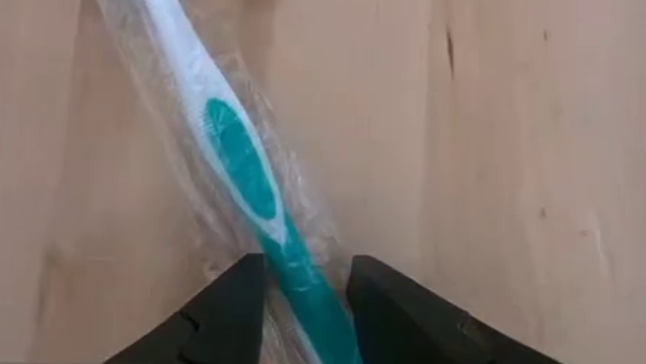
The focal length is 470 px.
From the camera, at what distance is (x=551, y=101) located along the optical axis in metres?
0.115

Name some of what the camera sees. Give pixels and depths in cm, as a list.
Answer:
- wrapped teal toothbrush (251, 190): 9.8 cm

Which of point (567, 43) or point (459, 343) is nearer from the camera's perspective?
point (459, 343)

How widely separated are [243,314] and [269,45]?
0.218ft

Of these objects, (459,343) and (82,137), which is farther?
(82,137)

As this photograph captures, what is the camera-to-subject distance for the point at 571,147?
0.114 m

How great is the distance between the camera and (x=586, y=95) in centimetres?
11.6

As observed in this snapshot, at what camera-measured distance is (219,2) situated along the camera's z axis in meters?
0.113

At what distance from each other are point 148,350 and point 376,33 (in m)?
0.087

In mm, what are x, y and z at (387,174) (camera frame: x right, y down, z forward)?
(14, -2, 110)

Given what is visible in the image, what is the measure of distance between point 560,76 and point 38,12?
12.7cm

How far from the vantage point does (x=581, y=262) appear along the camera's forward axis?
11.0cm

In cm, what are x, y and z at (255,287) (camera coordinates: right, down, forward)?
(-1.3, 2.0, 8.6)

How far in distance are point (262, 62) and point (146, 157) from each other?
3.5 centimetres

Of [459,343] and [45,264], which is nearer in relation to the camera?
[459,343]

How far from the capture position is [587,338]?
108 millimetres

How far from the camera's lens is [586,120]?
11.5 centimetres

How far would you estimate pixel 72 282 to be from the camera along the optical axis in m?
0.100
